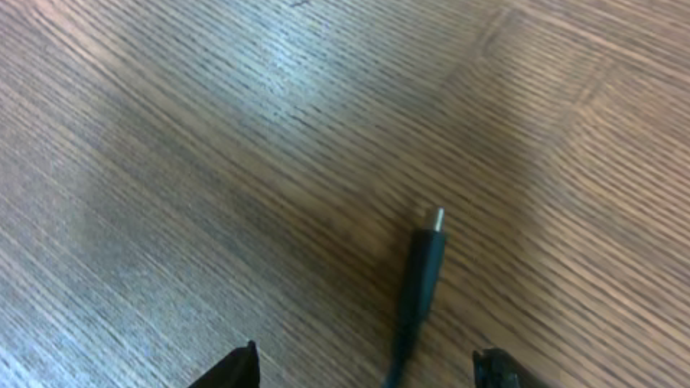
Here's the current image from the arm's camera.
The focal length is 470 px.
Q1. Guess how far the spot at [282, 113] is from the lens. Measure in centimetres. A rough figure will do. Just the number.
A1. 16

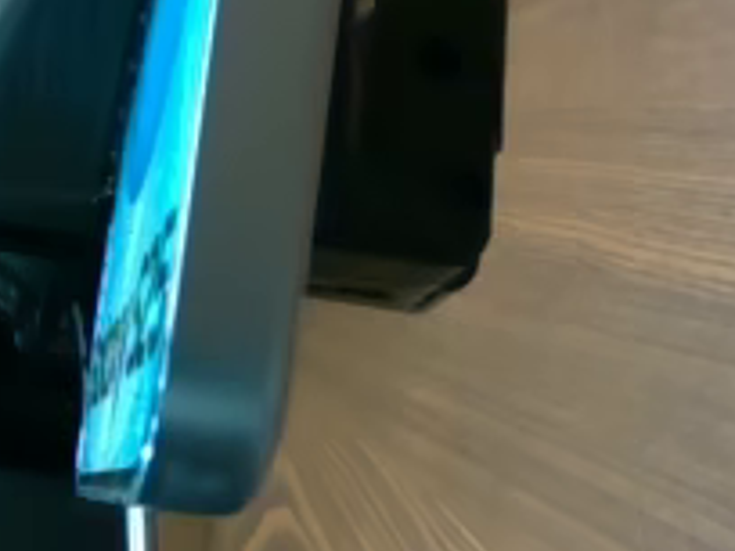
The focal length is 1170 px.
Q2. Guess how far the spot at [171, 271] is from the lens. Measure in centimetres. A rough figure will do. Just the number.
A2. 7

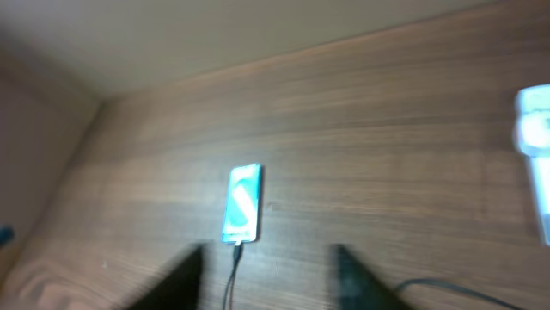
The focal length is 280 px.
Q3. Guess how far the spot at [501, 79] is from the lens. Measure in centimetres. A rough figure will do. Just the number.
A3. 42

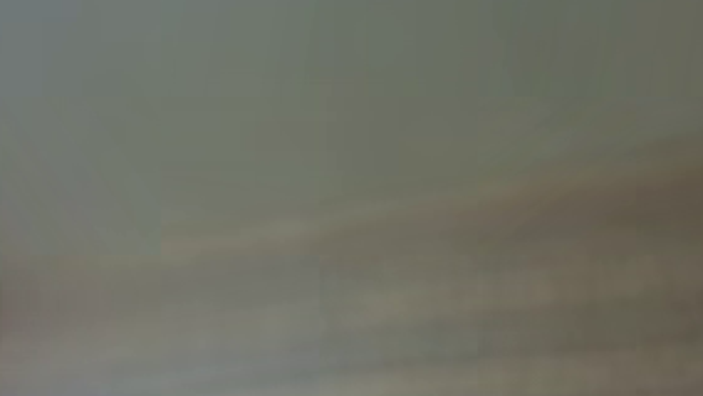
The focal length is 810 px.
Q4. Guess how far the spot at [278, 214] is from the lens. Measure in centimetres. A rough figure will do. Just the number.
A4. 78

